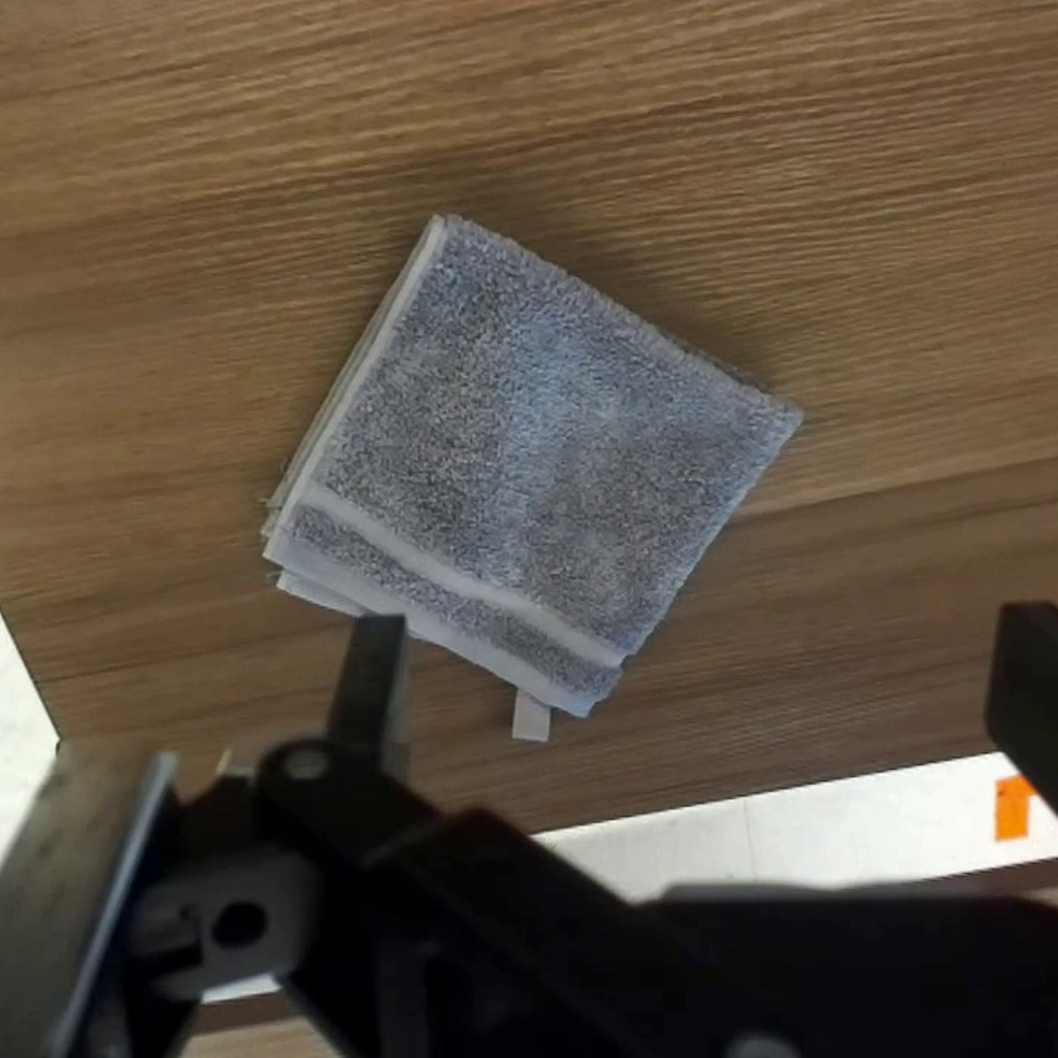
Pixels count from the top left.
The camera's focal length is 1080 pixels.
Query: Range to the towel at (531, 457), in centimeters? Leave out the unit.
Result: 42.0
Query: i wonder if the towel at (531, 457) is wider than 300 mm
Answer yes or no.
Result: no
